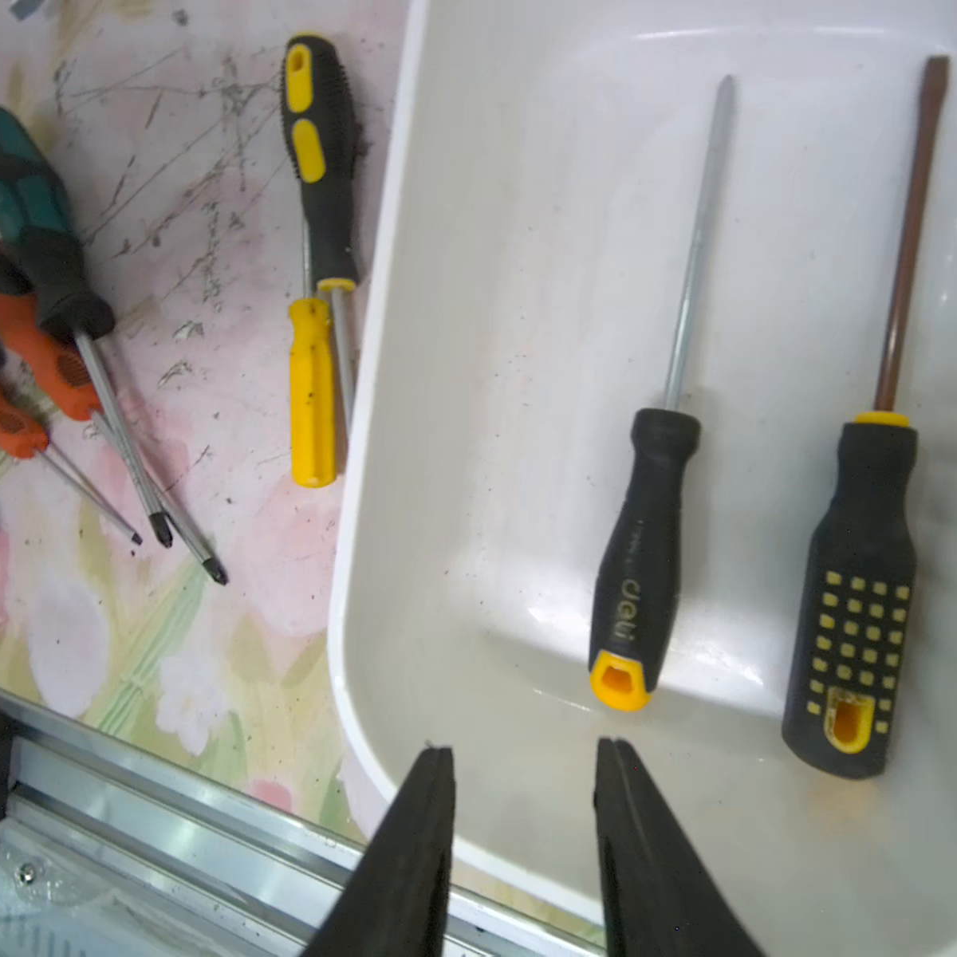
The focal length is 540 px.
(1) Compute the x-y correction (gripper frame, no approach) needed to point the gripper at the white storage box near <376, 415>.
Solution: Left by 3.9 cm / up by 3.5 cm.
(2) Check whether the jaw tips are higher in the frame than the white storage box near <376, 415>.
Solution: No.
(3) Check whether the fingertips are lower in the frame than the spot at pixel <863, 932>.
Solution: No.
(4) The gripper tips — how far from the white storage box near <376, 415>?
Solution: Approximately 8.9 cm.
